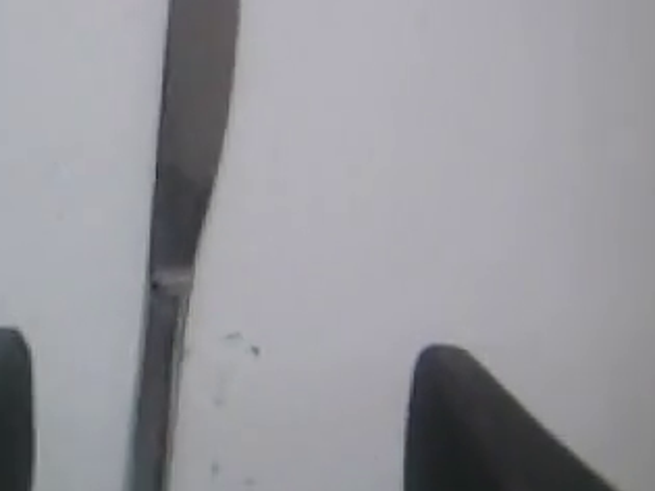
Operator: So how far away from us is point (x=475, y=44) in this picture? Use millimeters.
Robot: around 263 mm
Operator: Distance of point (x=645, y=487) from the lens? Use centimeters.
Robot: around 31.1 cm
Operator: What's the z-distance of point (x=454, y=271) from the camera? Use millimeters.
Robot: around 273 mm
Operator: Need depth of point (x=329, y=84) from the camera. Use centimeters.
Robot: around 25.0 cm
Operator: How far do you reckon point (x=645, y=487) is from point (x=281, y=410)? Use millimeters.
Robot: around 117 mm
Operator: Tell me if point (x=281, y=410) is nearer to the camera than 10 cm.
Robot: no
